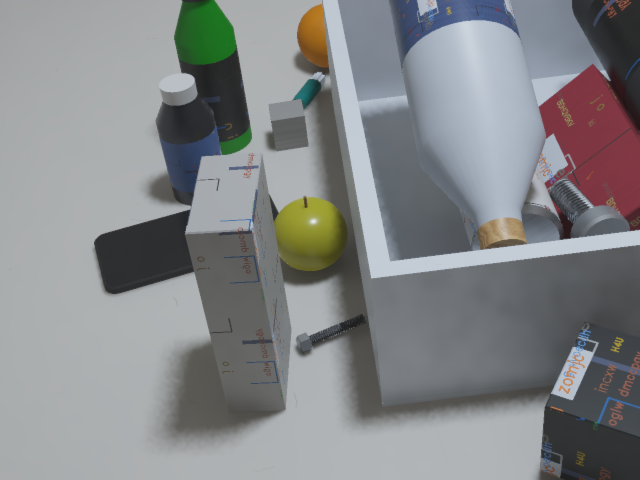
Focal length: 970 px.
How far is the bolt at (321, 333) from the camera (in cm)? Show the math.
Physical size ≈ 5.5 cm
Edges: (298, 345), (362, 314)
Apparent size = √((362 − 298)² + (345 − 314)²) = 71 px
Depth = focal length × physical size ÷ apparent size = 970 × 5.5 ÷ 71 = 75.1 cm
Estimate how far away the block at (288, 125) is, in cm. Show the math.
Physical size ≈ 4.5 cm
Edges: (285, 101), (292, 148)
Apparent size = √((292 − 285)² + (148 − 101)²) = 48 px
Depth = focal length × physical size ÷ apparent size = 970 × 4.5 ÷ 48 = 90.9 cm
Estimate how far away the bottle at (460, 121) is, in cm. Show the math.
Physical size ≈ 8.6 cm
Edges: (413, 130), (538, 107)
Apparent size = √((538 − 413)² + (130 − 107)²) = 127 px
Depth = focal length × physical size ÷ apparent size = 970 × 8.6 ÷ 127 = 65.7 cm
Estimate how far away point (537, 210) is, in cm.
67.5
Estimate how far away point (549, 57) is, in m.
0.942
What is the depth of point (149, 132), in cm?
95.8
